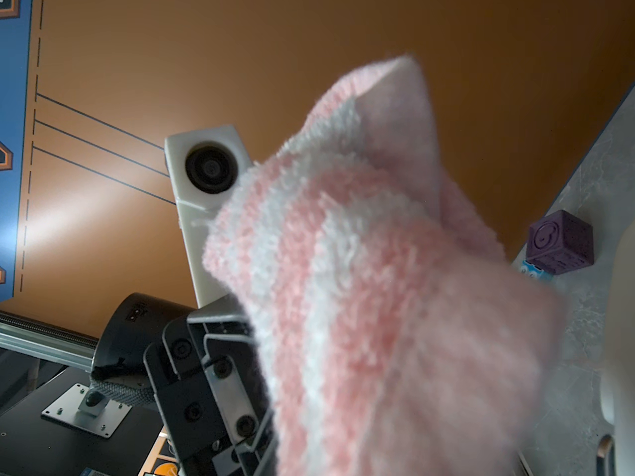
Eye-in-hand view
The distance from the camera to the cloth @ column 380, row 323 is 0.046 meters.
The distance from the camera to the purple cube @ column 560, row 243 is 0.387 meters.
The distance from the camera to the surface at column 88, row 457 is 0.581 meters.
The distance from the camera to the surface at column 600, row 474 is 0.117 meters.
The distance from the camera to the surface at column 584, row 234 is 0.399 meters.
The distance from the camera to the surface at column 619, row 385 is 0.120 meters.
